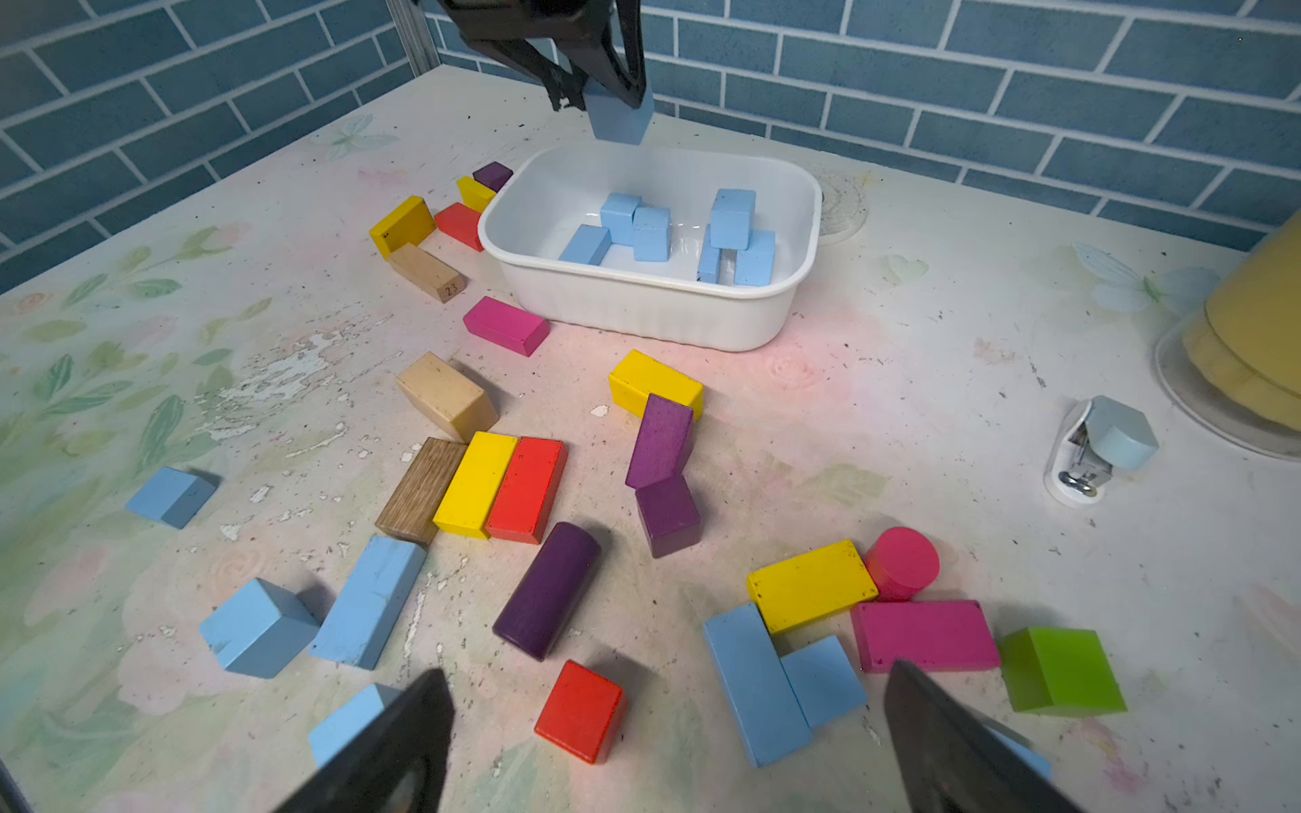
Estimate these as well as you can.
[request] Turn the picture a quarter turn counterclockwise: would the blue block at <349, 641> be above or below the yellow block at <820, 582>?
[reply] Below
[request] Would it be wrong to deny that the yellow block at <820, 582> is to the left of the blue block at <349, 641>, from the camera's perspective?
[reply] No
